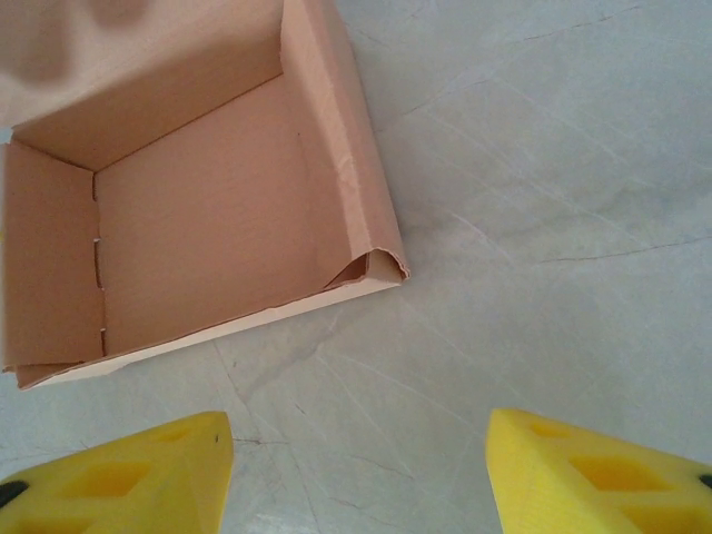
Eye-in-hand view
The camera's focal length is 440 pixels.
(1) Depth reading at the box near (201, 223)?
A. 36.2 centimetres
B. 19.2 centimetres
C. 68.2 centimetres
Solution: B
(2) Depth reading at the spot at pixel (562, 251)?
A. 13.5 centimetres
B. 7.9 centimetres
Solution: A
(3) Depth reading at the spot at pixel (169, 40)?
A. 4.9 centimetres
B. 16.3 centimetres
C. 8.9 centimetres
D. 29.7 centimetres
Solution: B
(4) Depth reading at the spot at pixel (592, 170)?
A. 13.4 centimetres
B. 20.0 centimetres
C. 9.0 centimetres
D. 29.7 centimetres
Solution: A
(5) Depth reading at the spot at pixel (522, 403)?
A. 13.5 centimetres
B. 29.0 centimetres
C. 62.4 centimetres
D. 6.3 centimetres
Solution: A
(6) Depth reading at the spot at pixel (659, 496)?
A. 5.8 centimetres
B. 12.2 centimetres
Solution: A
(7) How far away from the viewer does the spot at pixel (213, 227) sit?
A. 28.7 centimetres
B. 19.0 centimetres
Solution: B
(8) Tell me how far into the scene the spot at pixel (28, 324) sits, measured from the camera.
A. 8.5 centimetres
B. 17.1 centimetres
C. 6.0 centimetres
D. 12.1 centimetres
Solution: B
